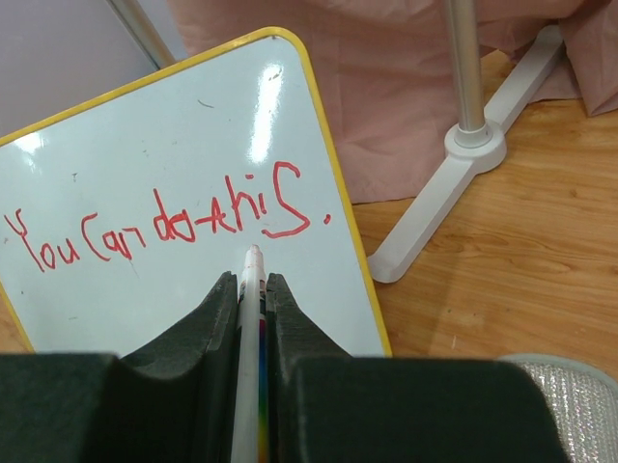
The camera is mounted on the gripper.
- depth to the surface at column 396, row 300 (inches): 15.8
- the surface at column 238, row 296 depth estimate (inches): 5.1
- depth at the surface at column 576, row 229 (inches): 15.1
